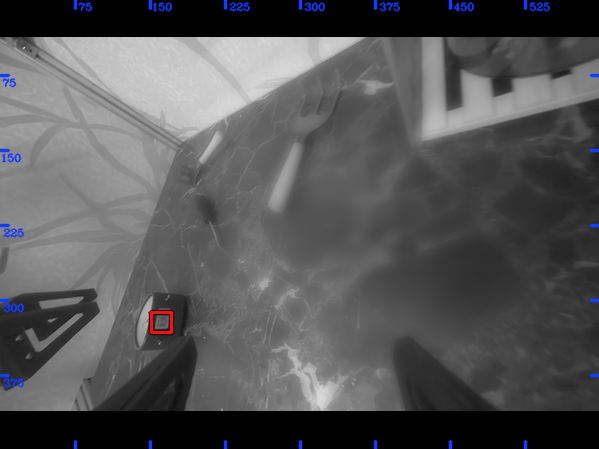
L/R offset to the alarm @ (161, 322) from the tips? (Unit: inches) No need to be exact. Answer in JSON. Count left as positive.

{"left_in": 9}

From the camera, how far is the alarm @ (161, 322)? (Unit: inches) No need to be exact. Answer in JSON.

{"answer_in": 14}

